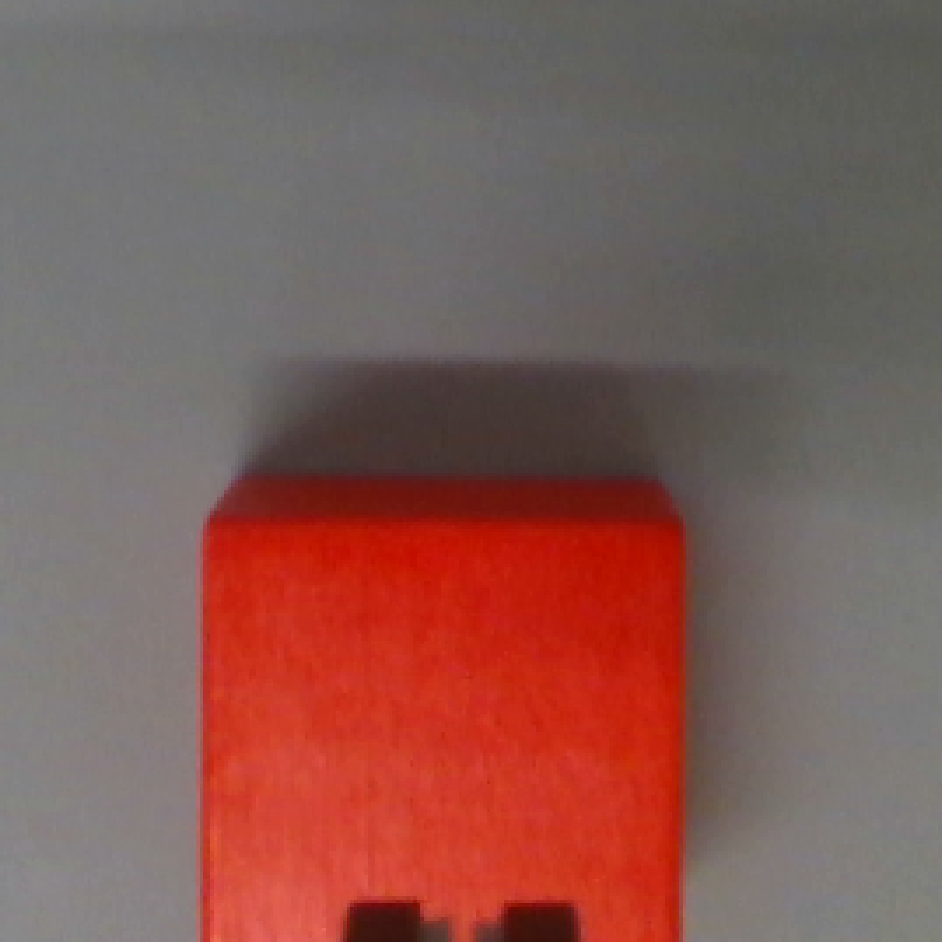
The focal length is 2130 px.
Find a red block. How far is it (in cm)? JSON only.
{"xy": [442, 656], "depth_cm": 19.6}
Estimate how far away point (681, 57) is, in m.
0.210
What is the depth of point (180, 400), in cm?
21.4
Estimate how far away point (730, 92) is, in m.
0.210
